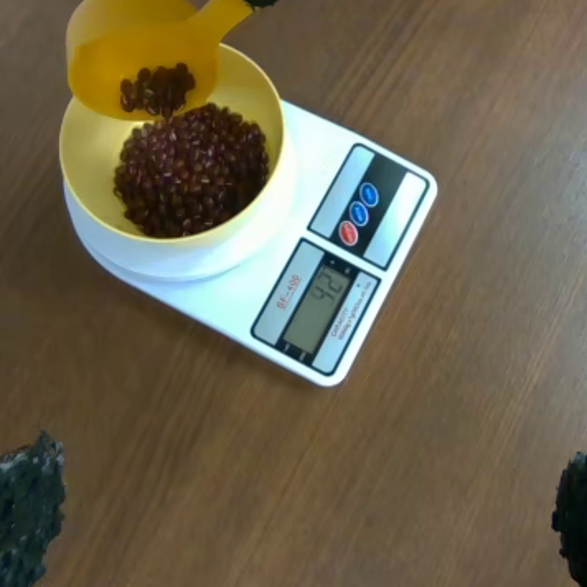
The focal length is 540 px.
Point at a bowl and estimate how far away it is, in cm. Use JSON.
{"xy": [93, 136], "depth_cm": 30.1}
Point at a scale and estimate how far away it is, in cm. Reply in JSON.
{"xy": [294, 300], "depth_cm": 32.3}
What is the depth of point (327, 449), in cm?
32.1
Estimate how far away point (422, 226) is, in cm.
35.4
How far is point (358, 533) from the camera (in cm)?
31.0
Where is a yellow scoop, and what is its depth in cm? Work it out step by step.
Location: (132, 32)
Edges: (68, 56), (216, 56)
Apparent span = 216 - 68 = 148 px
True span: about 6.0 cm
Distance = focal length * true span / apparent span = 540 * 6.0 / 148 = 21.9 cm
